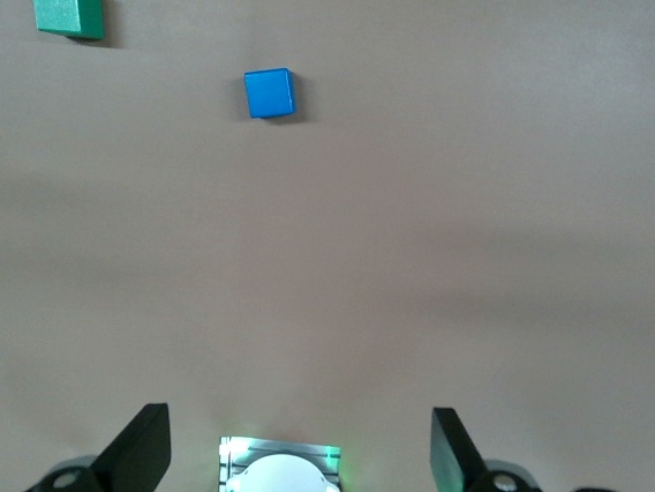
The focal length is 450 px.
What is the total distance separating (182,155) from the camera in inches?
22.85

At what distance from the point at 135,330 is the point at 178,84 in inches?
13.98

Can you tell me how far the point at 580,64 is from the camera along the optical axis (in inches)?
21.13

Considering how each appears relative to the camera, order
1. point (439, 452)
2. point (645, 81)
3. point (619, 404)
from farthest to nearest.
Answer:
point (619, 404) → point (645, 81) → point (439, 452)

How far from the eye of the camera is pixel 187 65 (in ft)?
1.796

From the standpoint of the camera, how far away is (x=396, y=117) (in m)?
0.561

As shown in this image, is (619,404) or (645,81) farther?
(619,404)

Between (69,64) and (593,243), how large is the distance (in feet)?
2.352

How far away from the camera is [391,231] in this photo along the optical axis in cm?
60.5

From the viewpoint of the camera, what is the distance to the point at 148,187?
0.594m

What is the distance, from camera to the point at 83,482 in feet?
0.346

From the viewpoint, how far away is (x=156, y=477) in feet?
0.449

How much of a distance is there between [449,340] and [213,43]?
1.669 ft

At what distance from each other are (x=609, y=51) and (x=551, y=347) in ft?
1.326

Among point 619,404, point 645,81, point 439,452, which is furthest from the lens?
point 619,404

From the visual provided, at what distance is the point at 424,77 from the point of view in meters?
0.546

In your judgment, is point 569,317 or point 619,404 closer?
point 569,317

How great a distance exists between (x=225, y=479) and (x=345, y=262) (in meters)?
0.437

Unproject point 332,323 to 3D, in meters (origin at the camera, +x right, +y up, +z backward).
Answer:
(0.008, -0.114, -0.649)

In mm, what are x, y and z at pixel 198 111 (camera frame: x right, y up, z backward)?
(-161, 168, -564)

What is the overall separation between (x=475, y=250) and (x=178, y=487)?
0.628 metres

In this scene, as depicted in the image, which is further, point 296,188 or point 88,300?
point 88,300

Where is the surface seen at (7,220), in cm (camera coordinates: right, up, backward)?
(-43.7, 3.5, -61.2)
